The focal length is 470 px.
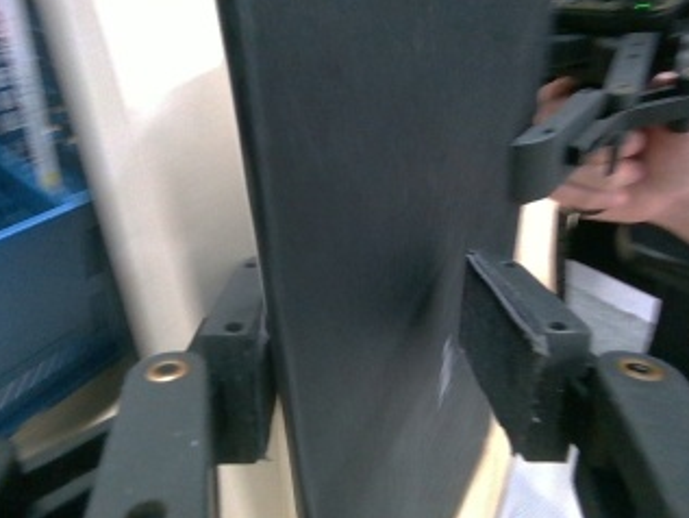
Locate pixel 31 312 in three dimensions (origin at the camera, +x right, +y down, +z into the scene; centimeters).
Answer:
(-12.1, 2.1, 17.7)

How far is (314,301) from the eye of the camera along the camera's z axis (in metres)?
0.073

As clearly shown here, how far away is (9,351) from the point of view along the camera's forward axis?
17.7cm

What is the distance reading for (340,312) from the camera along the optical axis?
79mm

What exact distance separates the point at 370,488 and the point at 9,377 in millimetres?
161

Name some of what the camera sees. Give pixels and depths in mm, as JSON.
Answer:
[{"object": "book", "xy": [381, 162], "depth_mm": 81}]

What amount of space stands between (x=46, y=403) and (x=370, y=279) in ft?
0.628

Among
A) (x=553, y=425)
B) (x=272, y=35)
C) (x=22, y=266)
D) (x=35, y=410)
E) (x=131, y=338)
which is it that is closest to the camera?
(x=272, y=35)

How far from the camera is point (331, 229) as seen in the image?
0.239ft

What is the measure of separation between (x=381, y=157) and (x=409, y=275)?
0.093ft

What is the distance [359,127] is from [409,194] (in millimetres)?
22

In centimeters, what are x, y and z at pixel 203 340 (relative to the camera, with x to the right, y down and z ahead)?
(-2.2, 1.2, 7.1)

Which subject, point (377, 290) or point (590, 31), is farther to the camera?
point (590, 31)

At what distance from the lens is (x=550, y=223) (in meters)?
0.446

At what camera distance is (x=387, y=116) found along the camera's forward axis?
80 millimetres

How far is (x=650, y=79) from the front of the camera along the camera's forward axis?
0.630ft

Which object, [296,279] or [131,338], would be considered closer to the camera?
[296,279]

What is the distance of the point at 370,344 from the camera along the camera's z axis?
90mm
